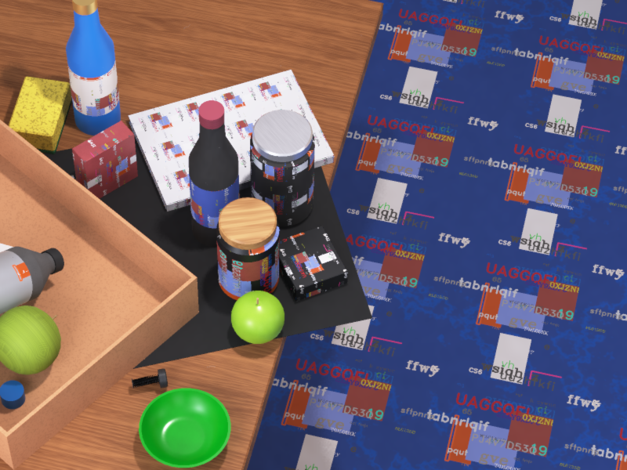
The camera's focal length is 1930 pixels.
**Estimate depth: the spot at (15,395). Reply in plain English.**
Looking through the camera, the spot at (15,395) is about 2.25 metres away.

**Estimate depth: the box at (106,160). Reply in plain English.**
Looking through the camera, the box at (106,160) is about 2.39 metres away.

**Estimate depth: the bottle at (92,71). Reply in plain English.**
Looking through the camera, the bottle at (92,71) is about 2.40 metres away.

